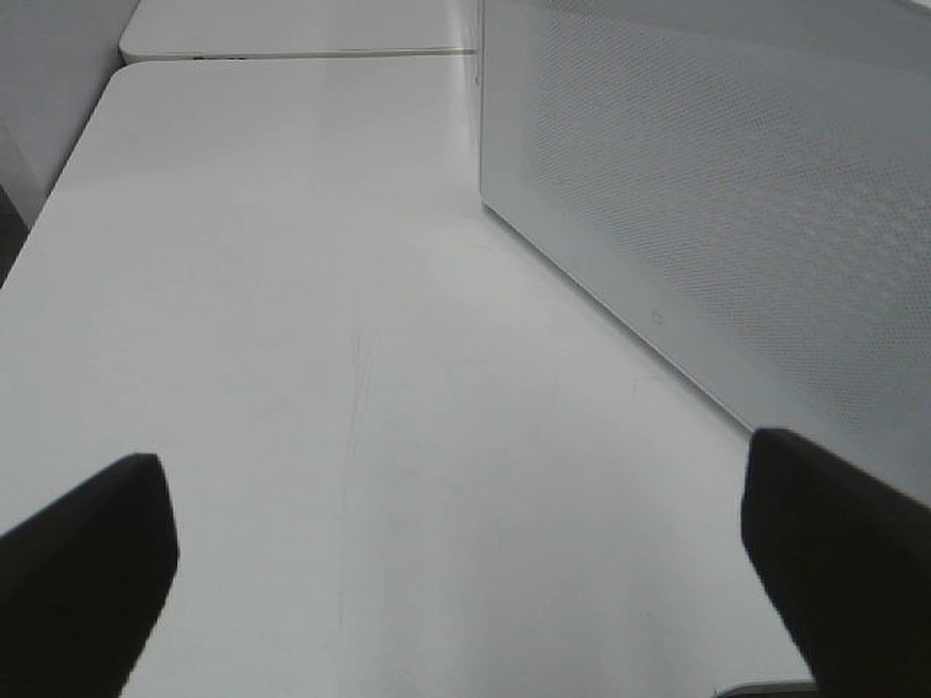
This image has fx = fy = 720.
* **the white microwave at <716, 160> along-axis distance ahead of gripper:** 23.2 cm.
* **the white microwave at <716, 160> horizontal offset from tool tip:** Right: 12.0 cm.
